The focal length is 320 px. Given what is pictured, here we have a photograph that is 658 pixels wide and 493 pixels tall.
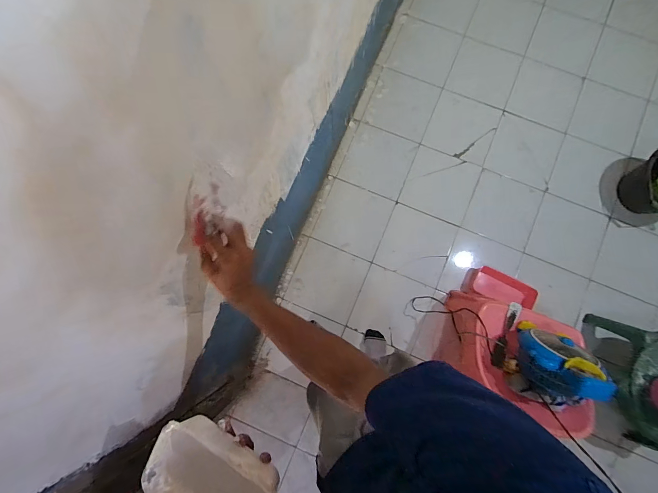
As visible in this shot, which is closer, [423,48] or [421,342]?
[421,342]

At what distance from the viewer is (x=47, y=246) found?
0.954 feet

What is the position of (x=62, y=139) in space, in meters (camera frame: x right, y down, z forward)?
(-0.219, -0.088, 0.265)

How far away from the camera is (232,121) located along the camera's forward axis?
0.50m

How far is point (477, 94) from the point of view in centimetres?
162.2

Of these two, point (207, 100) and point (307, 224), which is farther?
point (307, 224)

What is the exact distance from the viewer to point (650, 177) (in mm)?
1393

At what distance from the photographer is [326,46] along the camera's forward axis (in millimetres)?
813

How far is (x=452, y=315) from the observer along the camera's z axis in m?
1.37

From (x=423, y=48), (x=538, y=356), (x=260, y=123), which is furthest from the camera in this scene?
(x=423, y=48)

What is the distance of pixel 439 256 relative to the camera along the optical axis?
57.37 inches

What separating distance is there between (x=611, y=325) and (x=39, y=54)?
1807 millimetres

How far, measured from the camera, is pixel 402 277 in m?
1.46

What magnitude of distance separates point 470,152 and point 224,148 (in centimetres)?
141.1

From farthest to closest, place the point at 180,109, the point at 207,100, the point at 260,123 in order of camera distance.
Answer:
the point at 260,123
the point at 207,100
the point at 180,109

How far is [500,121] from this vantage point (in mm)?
1513

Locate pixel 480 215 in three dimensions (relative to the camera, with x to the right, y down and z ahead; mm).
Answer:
(712, -144, 1515)

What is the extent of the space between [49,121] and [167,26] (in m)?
0.15

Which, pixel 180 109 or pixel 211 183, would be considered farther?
pixel 211 183

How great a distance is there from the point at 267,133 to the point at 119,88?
14.97 inches

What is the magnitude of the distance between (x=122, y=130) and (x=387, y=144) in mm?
1397

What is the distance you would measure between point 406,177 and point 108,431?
143.8cm

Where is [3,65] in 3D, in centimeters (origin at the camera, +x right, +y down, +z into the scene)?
(-21.5, -12.0, 21.3)
